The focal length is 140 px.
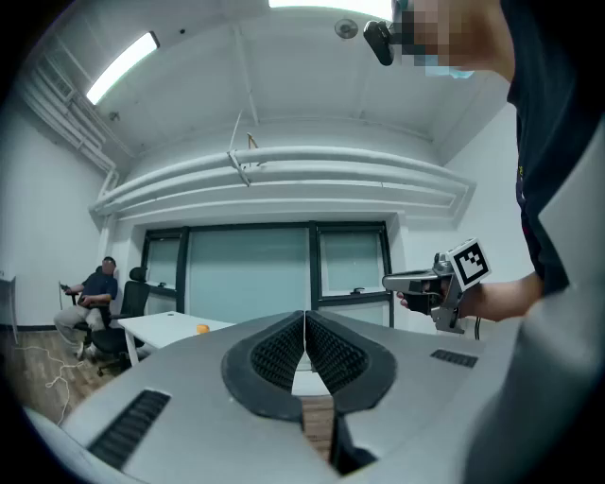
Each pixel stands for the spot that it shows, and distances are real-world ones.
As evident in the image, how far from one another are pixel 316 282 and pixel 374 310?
810 millimetres

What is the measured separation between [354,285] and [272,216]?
1206mm

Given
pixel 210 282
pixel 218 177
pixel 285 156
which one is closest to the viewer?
pixel 285 156

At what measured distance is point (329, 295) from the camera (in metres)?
1.545

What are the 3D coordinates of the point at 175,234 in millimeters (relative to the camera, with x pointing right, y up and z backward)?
(-1797, 93, -1600)

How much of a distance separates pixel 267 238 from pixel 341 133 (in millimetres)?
1693

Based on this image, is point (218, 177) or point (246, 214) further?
point (246, 214)

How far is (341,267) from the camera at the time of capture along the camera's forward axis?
1.616 m

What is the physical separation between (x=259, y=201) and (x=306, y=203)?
0.493m

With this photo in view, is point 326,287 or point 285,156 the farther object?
point 326,287

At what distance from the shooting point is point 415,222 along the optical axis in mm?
1433

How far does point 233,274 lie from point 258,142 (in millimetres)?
1673

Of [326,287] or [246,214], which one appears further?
[326,287]

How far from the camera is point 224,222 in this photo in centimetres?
160.0

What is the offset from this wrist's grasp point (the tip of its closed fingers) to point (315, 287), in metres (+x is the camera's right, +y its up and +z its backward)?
(0.117, -0.449, -1.386)

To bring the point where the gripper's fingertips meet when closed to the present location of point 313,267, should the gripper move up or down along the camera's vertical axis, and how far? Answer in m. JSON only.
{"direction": "down", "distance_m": 0.238}

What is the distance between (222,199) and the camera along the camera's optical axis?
4.720ft

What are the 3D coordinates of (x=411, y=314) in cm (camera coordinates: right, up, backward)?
(113.5, -76.8, -119.2)

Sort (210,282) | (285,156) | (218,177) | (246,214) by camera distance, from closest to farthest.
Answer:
(285,156) → (218,177) → (246,214) → (210,282)

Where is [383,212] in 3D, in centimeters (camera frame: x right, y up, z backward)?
(87.3, 32.2, -143.0)

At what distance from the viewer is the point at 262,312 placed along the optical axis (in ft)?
4.889

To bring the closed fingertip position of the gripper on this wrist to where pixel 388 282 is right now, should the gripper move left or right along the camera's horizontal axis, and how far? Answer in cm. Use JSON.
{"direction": "right", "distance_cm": 15.9}

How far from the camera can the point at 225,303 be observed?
1501 millimetres

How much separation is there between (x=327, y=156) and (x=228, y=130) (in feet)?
5.517

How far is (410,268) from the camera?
126.8 cm

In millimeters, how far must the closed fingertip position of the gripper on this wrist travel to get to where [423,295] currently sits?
274

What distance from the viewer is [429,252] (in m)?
1.356
